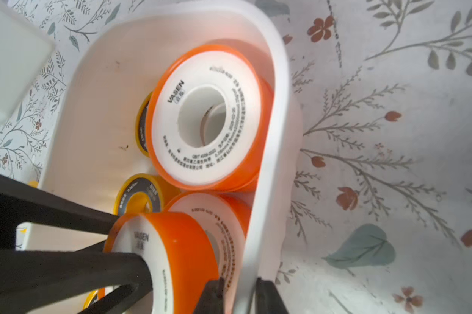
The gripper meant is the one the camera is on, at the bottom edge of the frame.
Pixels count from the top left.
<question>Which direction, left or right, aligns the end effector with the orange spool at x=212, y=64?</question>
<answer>Left.</answer>
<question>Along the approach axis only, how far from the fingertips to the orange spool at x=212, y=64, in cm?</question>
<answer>7.5 cm.</answer>
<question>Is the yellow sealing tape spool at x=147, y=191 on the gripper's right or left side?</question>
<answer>Left.</answer>
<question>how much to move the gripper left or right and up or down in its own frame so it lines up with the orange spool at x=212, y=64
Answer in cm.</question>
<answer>Left: 1.4 cm / up: 6.7 cm.</answer>
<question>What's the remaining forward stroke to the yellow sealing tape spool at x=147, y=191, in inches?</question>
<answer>3.5 in.</answer>
